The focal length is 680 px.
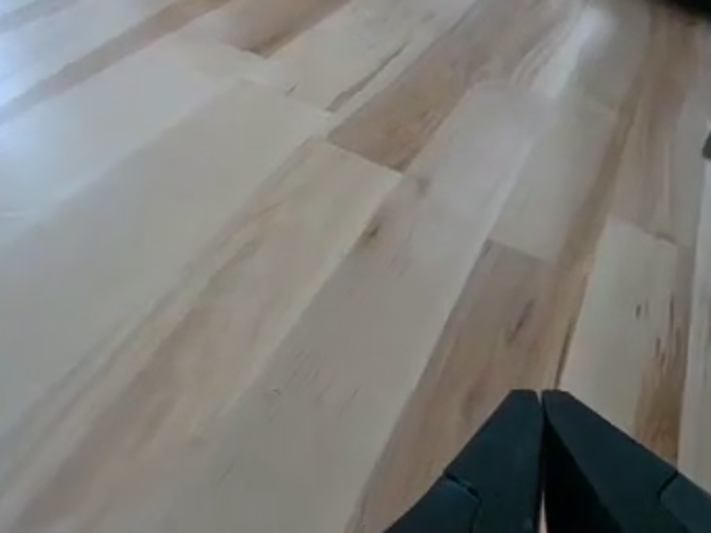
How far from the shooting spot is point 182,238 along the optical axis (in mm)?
245

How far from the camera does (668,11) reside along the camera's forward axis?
50.6 centimetres

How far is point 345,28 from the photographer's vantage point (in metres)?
0.383

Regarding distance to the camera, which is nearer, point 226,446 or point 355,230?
point 226,446

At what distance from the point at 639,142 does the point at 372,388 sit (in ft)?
0.747

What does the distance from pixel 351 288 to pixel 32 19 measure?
0.203 metres

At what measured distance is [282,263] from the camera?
0.244m

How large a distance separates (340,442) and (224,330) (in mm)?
53

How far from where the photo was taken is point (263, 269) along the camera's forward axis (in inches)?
9.44

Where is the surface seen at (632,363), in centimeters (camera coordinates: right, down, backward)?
(10.0, 3.5, -23.1)

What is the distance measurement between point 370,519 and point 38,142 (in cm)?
18.6

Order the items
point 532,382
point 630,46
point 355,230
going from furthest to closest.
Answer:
point 630,46, point 355,230, point 532,382

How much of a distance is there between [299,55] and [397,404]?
0.210 m

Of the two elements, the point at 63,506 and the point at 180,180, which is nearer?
the point at 63,506

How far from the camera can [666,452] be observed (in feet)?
0.669

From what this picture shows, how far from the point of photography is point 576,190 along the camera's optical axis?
1.000ft

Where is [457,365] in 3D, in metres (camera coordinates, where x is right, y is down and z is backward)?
(0.034, 0.033, -0.220)

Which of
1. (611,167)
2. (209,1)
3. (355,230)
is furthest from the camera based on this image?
(209,1)

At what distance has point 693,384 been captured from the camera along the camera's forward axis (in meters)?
0.227

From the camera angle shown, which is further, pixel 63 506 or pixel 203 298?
pixel 203 298

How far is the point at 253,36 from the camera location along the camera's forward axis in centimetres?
35.7

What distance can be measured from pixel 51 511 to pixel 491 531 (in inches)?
5.68

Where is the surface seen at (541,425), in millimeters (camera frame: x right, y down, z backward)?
(25, 21, -86)
